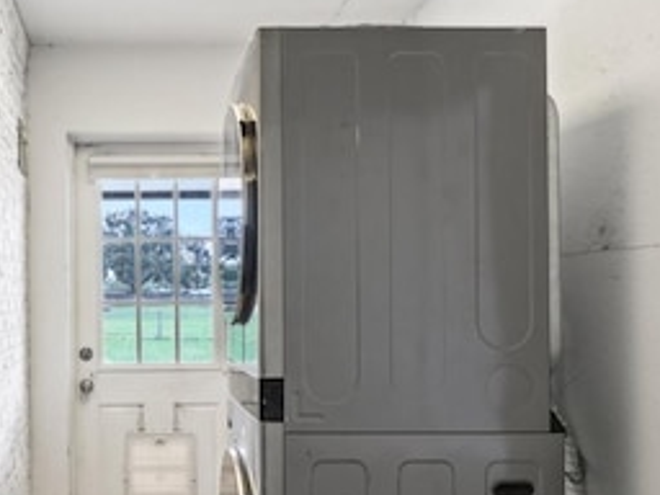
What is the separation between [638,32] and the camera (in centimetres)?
212

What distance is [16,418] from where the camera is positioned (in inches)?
113

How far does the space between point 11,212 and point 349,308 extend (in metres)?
1.71

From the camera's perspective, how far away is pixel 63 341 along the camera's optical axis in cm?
337

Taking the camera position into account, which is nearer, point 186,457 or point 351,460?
point 351,460

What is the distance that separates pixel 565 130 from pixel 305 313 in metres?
1.09

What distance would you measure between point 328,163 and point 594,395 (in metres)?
0.99

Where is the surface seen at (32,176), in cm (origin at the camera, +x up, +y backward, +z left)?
(33, -334, 136)

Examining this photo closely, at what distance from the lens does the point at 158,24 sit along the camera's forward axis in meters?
3.27

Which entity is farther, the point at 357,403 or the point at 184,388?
the point at 184,388

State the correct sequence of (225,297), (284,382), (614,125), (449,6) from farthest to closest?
1. (225,297)
2. (449,6)
3. (614,125)
4. (284,382)

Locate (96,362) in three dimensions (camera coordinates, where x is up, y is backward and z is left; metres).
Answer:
(-0.56, -3.57, 1.13)

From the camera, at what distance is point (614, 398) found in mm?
2120

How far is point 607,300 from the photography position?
2.17 m

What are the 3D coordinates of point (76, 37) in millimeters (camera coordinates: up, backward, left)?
(948, -3342, 1140)

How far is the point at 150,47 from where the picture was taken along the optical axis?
11.6ft

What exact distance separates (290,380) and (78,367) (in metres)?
2.15

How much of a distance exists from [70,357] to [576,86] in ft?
7.56

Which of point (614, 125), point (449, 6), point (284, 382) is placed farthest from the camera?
point (449, 6)

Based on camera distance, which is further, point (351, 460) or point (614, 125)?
point (614, 125)

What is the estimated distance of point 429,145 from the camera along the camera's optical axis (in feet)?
5.90

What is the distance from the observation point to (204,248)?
371 centimetres

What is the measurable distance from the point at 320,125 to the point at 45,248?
2.07 metres
